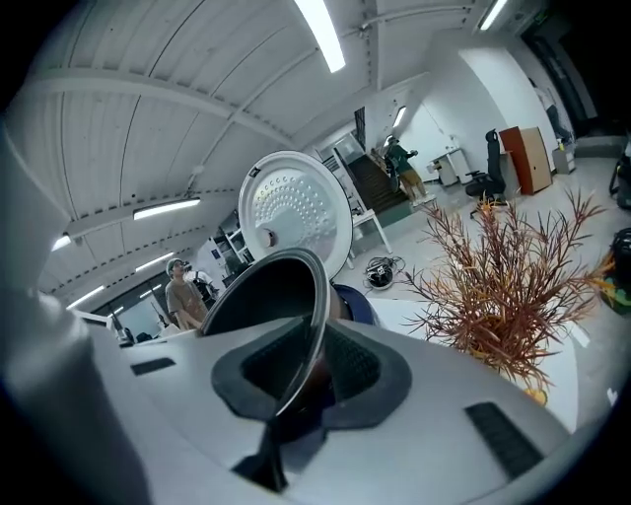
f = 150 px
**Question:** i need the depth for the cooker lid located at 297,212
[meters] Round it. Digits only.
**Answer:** 0.27

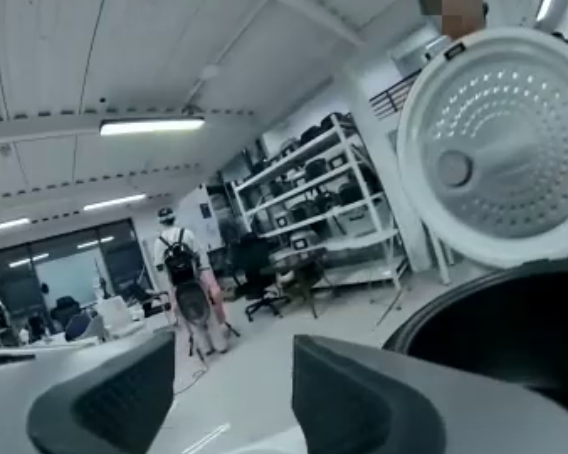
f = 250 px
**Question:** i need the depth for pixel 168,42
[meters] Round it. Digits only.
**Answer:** 1.70

